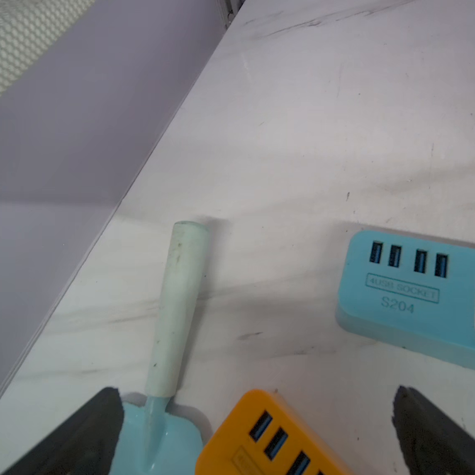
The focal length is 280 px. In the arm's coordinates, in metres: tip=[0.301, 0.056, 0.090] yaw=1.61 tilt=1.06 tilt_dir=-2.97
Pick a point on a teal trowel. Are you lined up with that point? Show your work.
Teal trowel: pixel (176, 301)
Going straight down, the gripper lands at: (284, 412)
Offset right in the picture ≈ -0.067 m
Offset up in the picture ≈ 0.059 m
Picture right, in the arm's axes = (cos(yaw), sin(yaw)) = (cos(1.61), sin(1.61)) = (-0.039, 0.999)
Picture up, in the arm's axes = (-sin(yaw), cos(yaw)) = (-0.999, -0.039)
Move = offset right * picture right + offset up * picture up = -0.067 * (-0.039, 0.999) + 0.059 * (-0.999, -0.039) = (-0.056, -0.069) m
Target = tip + move = (0.301, 0.056) + (-0.056, -0.069) = (0.245, -0.013) m
Distance to move = sqrt((-0.056)^2 + (-0.069)^2) = 0.089 m
Lined up (within 0.02 m)? 0.089 >= 0.02, so no
